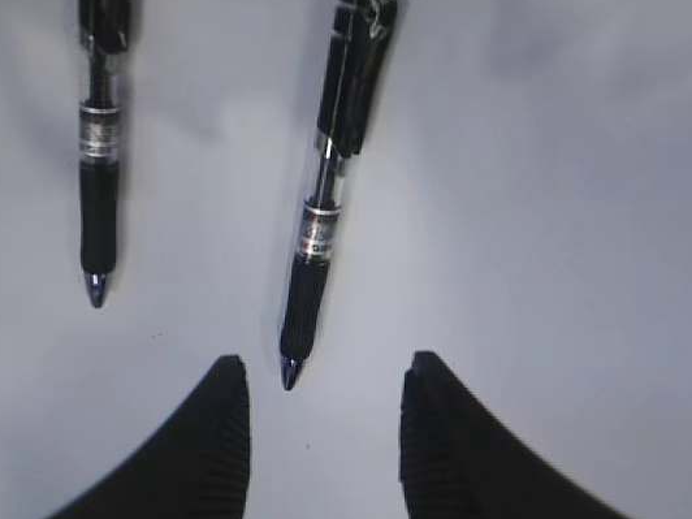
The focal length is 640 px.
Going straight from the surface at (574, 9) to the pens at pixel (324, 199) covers 8.3 cm.
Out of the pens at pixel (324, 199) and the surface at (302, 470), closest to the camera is the pens at pixel (324, 199).
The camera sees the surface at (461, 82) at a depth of 17.6 cm.
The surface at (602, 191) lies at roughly 18.3 cm from the camera.
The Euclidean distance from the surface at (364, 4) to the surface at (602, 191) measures 8.4 cm.
